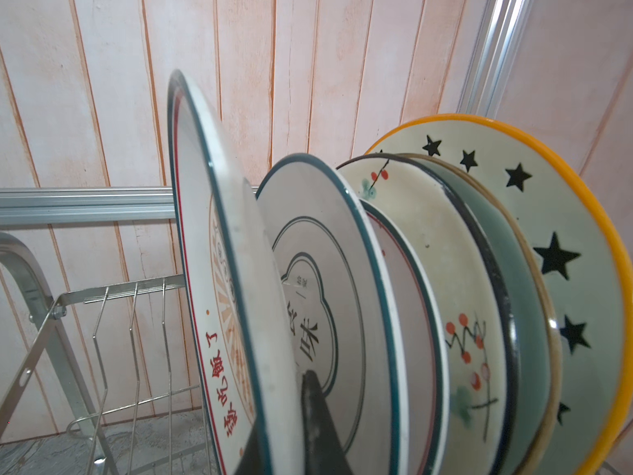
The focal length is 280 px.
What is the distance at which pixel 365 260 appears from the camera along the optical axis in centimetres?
9.9

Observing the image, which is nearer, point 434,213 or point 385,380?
point 385,380

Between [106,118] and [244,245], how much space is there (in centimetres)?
34.8

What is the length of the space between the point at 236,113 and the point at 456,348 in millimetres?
324

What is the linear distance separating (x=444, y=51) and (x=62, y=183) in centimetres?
51.2

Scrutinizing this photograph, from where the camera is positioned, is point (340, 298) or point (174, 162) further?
point (174, 162)

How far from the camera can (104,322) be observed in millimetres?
380

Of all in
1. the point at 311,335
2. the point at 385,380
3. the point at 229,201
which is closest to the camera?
the point at 229,201

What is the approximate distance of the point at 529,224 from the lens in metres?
0.15

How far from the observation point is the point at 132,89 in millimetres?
289

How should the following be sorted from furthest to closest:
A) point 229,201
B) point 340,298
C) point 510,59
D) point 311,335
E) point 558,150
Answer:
point 510,59 > point 558,150 > point 311,335 > point 340,298 > point 229,201

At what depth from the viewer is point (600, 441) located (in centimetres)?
11.5

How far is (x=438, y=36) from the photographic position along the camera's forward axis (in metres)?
0.37

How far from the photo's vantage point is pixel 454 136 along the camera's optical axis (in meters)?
0.18

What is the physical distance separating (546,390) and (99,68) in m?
0.42

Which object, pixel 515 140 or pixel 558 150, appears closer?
pixel 515 140

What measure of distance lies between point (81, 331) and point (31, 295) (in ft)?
0.82

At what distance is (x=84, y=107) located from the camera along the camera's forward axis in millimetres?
280

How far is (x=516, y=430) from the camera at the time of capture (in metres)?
0.11

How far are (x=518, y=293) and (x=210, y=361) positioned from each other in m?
0.19

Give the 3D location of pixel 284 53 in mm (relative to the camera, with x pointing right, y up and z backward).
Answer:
(-40, 209, -324)

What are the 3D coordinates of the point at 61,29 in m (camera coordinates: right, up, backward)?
(-0.261, 0.200, -0.251)

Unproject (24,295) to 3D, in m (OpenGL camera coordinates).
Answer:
(-0.216, -0.040, -0.182)
